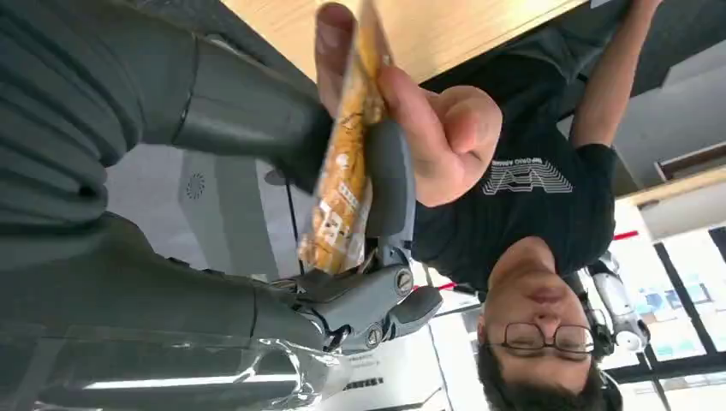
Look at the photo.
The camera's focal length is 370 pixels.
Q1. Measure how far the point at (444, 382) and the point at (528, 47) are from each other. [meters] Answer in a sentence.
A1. distance from the point at (444, 382) to the point at (528, 47) is roughly 5.28 meters

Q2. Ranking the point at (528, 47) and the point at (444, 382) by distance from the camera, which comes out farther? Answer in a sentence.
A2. Ranking the point at (528, 47) and the point at (444, 382) by depth, the farther comes out as the point at (444, 382).

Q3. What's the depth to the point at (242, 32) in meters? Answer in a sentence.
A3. The photo places the point at (242, 32) at a depth of 1.38 meters.

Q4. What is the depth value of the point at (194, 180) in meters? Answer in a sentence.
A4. In this image, the depth of the point at (194, 180) is roughly 1.31 meters.

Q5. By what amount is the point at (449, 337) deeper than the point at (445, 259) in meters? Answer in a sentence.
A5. The distance from the camera to the point at (449, 337) exceeds that to the point at (445, 259) by 4.63 meters.

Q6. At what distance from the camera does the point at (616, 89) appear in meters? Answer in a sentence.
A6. By my estimate, the point at (616, 89) is 0.87 meters from the camera.

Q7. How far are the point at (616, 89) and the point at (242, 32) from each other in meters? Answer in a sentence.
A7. The 3D distance between the point at (616, 89) and the point at (242, 32) comes to 1.23 meters.

